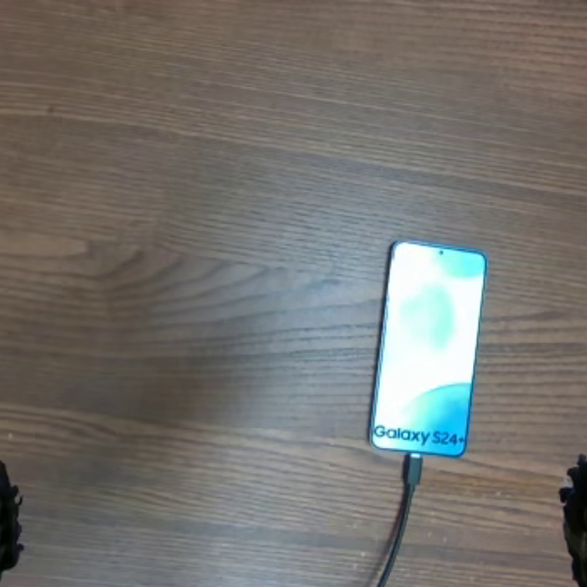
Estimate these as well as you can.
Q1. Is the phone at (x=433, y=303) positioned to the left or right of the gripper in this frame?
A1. right

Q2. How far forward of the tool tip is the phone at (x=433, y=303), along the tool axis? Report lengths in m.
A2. 0.299 metres

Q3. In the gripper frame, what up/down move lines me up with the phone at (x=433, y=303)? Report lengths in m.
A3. down by 0.110 metres

